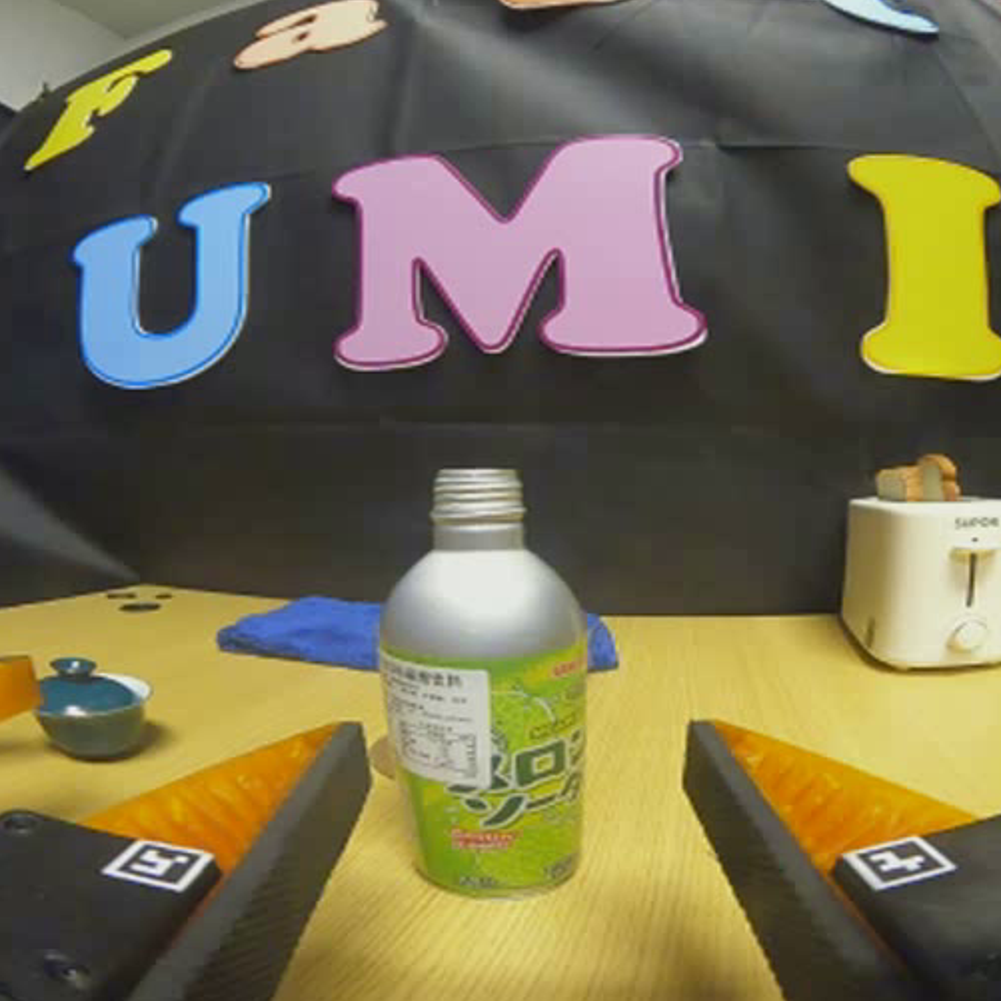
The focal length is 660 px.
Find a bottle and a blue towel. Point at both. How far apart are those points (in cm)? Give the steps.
Bottle: pixel (484, 622), depth: about 17.9 cm
Blue towel: pixel (288, 638), depth: about 51.9 cm
Gap across the image: about 18.6 cm
Depth gap = 51.9 - 17.9 = 34.0 cm
Straight-line distance = sqrt(gap across the image^2 + depth gap^2) = sqrt(18.6^2 + 34.0^2) = 38.8 cm
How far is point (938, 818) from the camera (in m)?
0.087
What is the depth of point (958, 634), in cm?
35.8
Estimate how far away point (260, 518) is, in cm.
72.7
